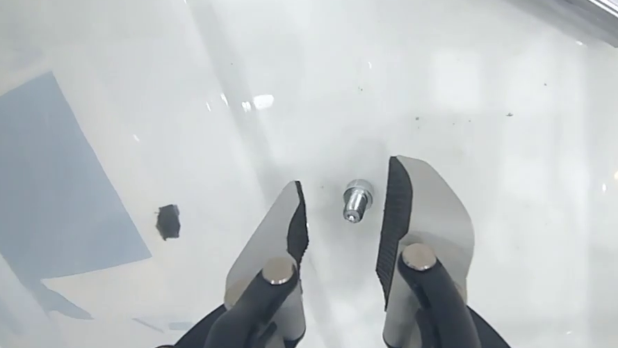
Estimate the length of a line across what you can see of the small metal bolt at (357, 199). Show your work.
True span ≈ 1.8 cm
Opposite edges: (356, 223), (359, 180)
Apparent span = √((359 - 356)² + (223 - 180)²) = 43 px
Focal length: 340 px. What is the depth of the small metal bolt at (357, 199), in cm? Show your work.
Distance from the camera = focal length × true span / apparent span = 340 × 1.8 / 43 = 14.2 cm
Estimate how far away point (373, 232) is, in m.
0.156
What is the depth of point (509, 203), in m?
0.139
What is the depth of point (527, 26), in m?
0.111
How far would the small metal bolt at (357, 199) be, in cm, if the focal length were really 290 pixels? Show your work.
Distance from the camera = focal length × true span / apparent span = 290 × 1.8 / 43 = 12.1 cm
